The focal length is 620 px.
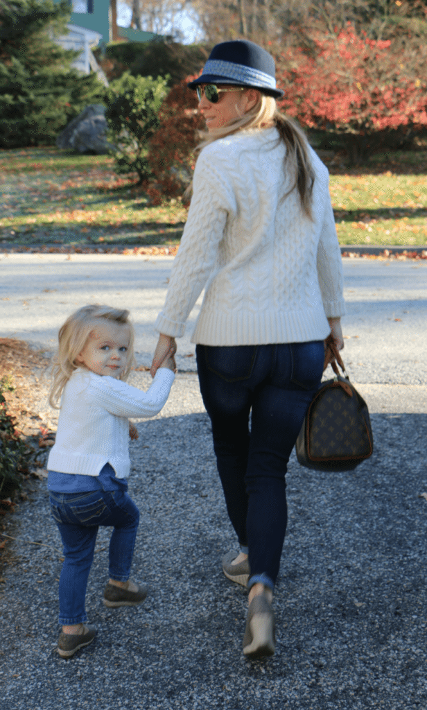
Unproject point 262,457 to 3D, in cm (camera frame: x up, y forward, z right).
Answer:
(-34, 207, 16)

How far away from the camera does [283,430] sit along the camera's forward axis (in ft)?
6.68

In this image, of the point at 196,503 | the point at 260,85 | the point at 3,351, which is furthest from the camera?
the point at 3,351

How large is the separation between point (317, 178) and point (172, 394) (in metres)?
2.78

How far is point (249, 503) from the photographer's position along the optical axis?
6.90ft

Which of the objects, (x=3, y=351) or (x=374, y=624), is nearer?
(x=374, y=624)

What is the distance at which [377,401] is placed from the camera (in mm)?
4453

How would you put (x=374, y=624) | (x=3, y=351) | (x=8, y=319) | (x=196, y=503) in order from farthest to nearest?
(x=8, y=319) → (x=3, y=351) → (x=196, y=503) → (x=374, y=624)

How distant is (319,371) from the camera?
2.07m

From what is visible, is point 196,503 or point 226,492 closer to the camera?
point 226,492

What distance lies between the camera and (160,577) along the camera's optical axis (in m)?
2.60

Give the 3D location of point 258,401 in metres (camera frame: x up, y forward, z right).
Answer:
(-0.15, 2.04, 0.15)

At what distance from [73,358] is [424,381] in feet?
11.2

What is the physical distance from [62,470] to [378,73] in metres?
20.1

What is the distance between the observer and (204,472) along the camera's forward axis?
347 cm

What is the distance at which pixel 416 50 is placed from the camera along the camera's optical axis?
19.1 m

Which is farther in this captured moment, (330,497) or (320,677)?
(330,497)

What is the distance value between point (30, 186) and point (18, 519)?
16909 millimetres

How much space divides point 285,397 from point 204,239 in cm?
57

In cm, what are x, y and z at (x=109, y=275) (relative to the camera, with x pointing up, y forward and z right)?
(110, 859, -144)

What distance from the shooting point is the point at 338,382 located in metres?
2.28

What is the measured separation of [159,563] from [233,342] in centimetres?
125

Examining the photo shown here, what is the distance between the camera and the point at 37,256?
34.5 feet
